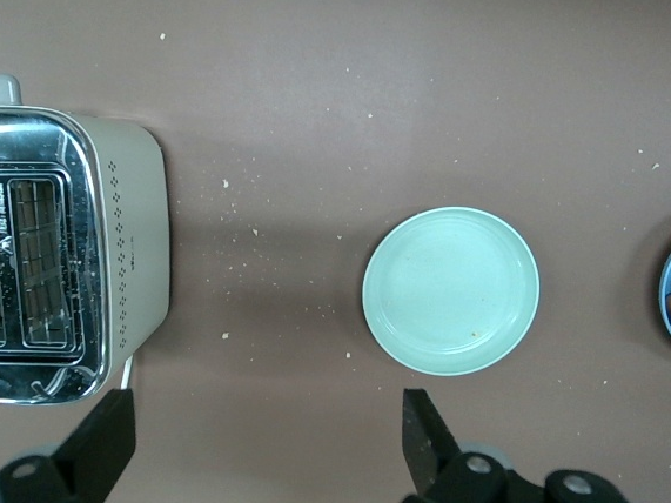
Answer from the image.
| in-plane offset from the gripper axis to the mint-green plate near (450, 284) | right: 19 cm, down: 4 cm |
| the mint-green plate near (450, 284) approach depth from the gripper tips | 36 cm |
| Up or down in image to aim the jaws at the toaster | up |
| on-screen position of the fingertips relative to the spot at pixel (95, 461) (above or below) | above |
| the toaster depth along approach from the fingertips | 22 cm |
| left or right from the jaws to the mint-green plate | right |
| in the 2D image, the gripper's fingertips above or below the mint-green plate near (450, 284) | below |
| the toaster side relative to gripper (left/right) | left |
